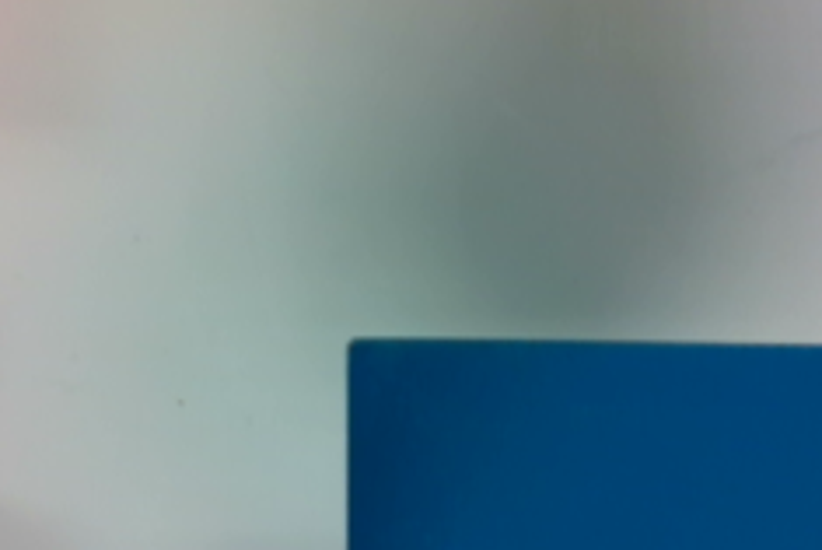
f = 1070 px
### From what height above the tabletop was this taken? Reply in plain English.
The camera is 21.3 centimeters above the tabletop.

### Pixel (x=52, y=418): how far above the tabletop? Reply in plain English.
Relative to the tabletop, the height of pixel (x=52, y=418) is 0.0 centimeters.

